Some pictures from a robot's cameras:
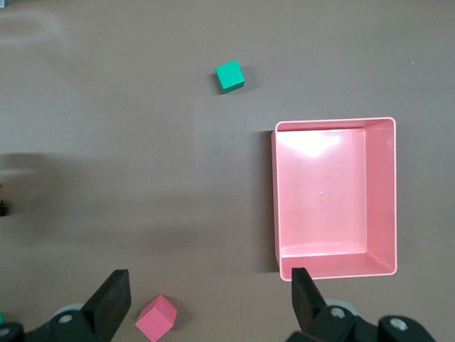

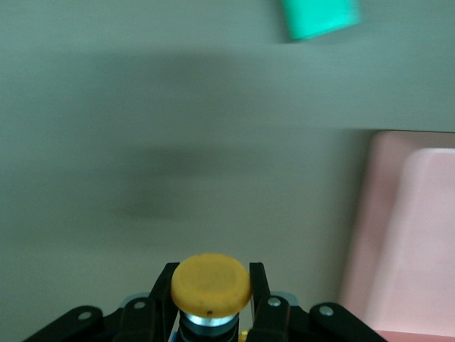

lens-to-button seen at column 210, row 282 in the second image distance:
14 cm
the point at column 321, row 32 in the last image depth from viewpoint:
26 cm
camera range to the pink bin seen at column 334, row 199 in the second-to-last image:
65 cm
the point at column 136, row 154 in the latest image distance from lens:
37 cm
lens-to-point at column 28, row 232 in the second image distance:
43 cm
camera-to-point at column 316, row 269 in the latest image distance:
40 cm
